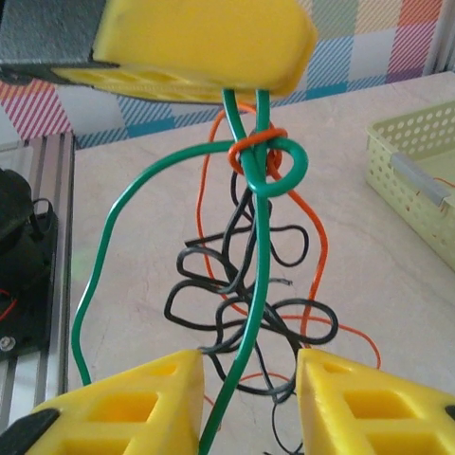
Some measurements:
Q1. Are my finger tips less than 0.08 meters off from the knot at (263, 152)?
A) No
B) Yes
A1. B

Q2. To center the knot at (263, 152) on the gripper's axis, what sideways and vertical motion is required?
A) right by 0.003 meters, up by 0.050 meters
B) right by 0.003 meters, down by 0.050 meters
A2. A

